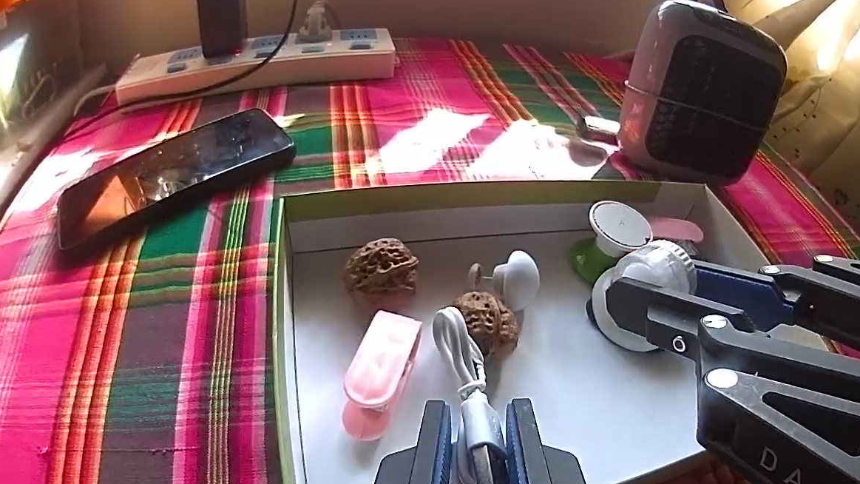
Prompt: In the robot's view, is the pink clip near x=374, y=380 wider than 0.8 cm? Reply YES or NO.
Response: YES

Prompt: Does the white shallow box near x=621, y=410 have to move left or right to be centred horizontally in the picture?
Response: Left

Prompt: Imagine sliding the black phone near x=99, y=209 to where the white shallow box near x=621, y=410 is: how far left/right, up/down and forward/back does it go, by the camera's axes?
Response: Right 27.9 cm; down 9.8 cm; back 1.3 cm

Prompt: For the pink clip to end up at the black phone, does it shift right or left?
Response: Left

